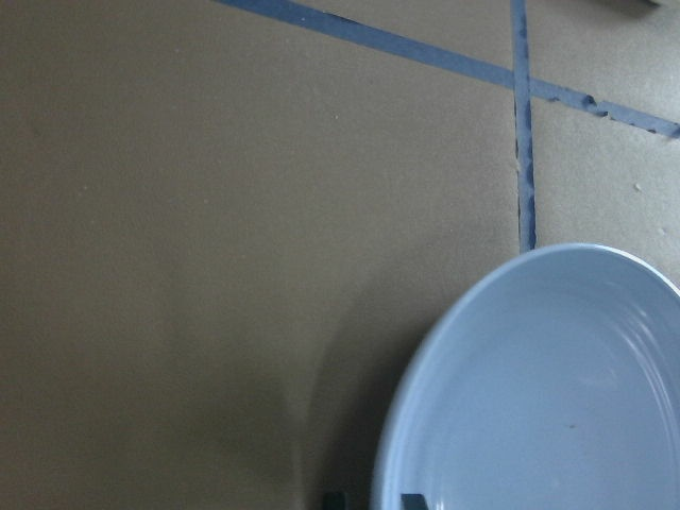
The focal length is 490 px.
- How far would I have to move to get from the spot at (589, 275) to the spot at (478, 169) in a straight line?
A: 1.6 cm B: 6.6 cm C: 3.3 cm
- B: 6.6 cm
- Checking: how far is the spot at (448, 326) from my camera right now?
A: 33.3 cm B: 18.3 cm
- B: 18.3 cm
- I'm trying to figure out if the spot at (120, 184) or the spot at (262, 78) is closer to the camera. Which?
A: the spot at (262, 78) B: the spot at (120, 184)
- B: the spot at (120, 184)
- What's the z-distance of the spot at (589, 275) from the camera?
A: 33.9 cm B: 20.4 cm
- B: 20.4 cm
